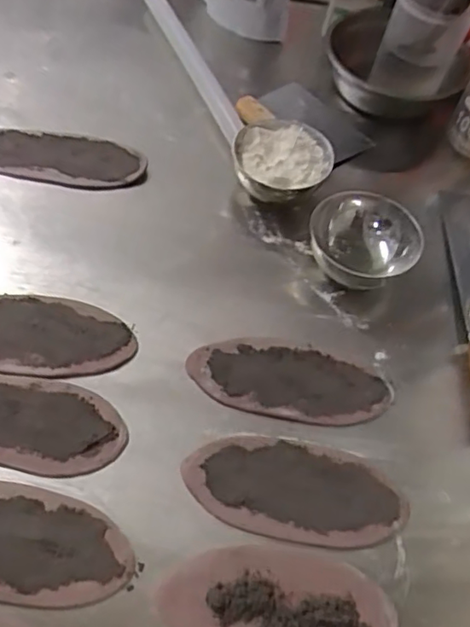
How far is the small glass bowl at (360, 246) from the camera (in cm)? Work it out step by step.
Edges: (310, 240), (424, 240)
Actual span ≈ 11.7 cm
Span in pixels = 424 - 310 = 114 px
Focal length ≈ 590 px
Depth = focal length · actual span / span in pixels = 590 · 11.7 / 114 = 60.6 cm
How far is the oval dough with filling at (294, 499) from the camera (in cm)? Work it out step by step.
Edges: (181, 466), (408, 517)
Actual span ≈ 19.7 cm
Span in pixels = √((408 - 181)² + (517 - 466)²) = 233 px
Depth = focal length · actual span / span in pixels = 590 · 19.7 / 233 = 49.9 cm
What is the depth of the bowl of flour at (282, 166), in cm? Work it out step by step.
Edges: (233, 160), (334, 160)
Actual span ≈ 11.5 cm
Span in pixels = 334 - 233 = 101 px
Depth = focal length · actual span / span in pixels = 590 · 11.5 / 101 = 67.2 cm
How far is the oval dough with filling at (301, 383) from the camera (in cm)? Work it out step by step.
Edges: (186, 359), (391, 404)
Actual span ≈ 19.7 cm
Span in pixels = √((391 - 186)² + (404 - 359)²) = 210 px
Depth = focal length · actual span / span in pixels = 590 · 19.7 / 210 = 55.3 cm
